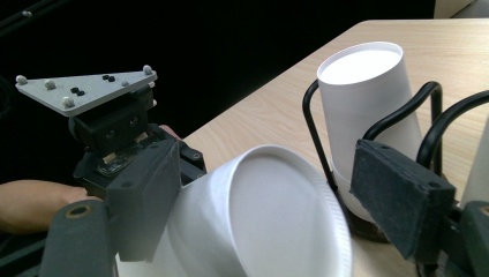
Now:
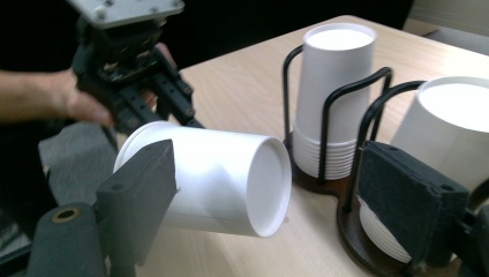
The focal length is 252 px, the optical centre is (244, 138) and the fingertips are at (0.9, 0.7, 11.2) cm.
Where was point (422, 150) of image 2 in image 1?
out of view
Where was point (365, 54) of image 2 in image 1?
[396, 77]
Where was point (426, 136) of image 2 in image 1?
out of view
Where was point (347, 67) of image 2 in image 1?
[379, 96]
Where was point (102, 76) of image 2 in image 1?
[102, 171]
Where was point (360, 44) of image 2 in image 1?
[387, 67]
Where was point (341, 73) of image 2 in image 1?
[374, 104]
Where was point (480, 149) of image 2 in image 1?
out of view
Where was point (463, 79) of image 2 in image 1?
out of view
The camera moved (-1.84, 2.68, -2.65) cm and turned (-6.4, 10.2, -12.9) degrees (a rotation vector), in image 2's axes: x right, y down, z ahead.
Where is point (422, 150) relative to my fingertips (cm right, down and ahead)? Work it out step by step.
Same point in image 1: out of view, so can't triangulate
Depth ≈ 14.3 cm
Right of the camera ≈ 10.3 cm
Down from the camera ≈ 0.7 cm
Offset = (right, down, depth) - fingertips = (10.3, 0.7, 14.3) - (0.9, 0.7, 11.2) = (9.4, 0.0, 3.1) cm
Between the fingers? no
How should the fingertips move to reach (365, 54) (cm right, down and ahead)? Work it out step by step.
Same point in image 1: (396, 77)
Lens distortion: small
With the camera's turn undone = (396, 77) rotated by (6.4, -10.2, 12.9) degrees = (355, 82)
Disparity in y = 82 - 54 = 28 px
Pixels from centre = 82 - 138 = -56 px
Depth = (focal length * move down - pixels from centre * move ahead) / disparity = (252 * 2.68 - (-56) * (-2.65)) / 28 = (675.36 - 148.4) / 28 = 526.96 / 28 = 18.8 cm
Right of the camera = (x - centre x) * depth / focal length = (365 - 244) * 18.8 / 252 = 9.0 cm
Down from the camera = (y - centre y) * depth / focal length = (54 - 138) * 18.8 / 252 = -6.3 cm
Offset = (right, down, depth) - fingertips = (9.0, -6.3, 18.8) - (0.9, 0.7, 11.2) = (8.1, -7.0, 7.6) cm
Between the fingers? no
